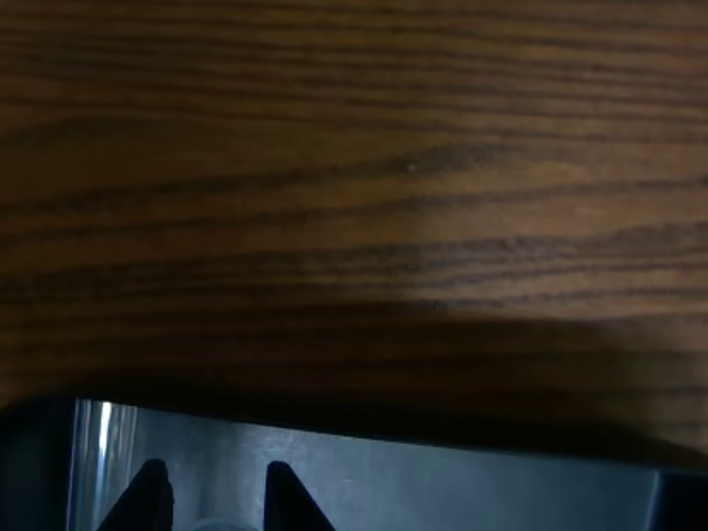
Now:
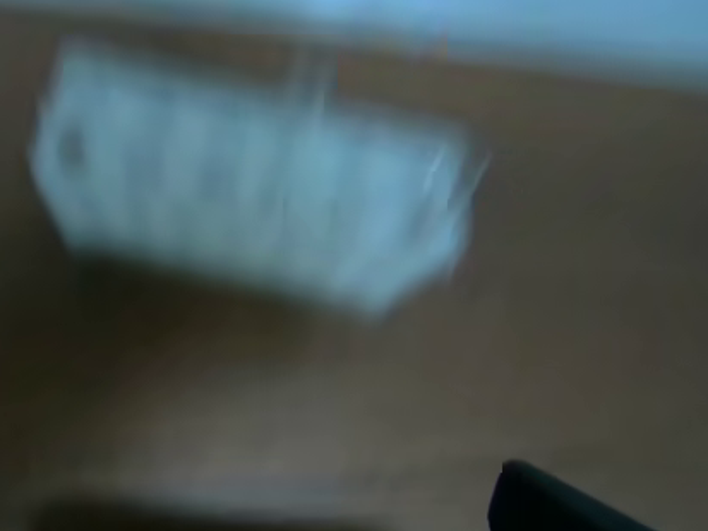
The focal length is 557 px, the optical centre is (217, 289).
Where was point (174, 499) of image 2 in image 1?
[260, 290]
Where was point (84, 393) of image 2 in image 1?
[93, 105]
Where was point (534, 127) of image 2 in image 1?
out of view
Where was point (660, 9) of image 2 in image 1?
out of view
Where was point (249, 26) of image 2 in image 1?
out of view
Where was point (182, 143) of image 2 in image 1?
out of view
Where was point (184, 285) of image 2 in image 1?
out of view
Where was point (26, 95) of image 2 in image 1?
out of view
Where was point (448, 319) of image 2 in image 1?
out of view
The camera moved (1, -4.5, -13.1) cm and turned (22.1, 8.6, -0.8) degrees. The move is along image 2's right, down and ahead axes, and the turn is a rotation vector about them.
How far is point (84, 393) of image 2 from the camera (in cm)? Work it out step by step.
Match in image 1: (93, 105)
Lens distortion: small
Corrected for the turn = (93, 105) rotated by (-22.1, -8.6, 0.8) degrees = (11, 321)
Parallax in x = 11 - 84 = -73 px
Pixels from centre = 11 - 217 = -206 px
Depth = (focal length * move right - pixels from centre * move ahead) / parallax = (557 * 1 - (-206) * (-13.1)) / (-73) = (557 - 2698.6) / (-73) = -2141.6 / (-73) = 29.3 cm
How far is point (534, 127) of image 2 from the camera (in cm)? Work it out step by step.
Match in image 1: out of view, so can't triangulate
Estimated depth ≈ 34.9 cm
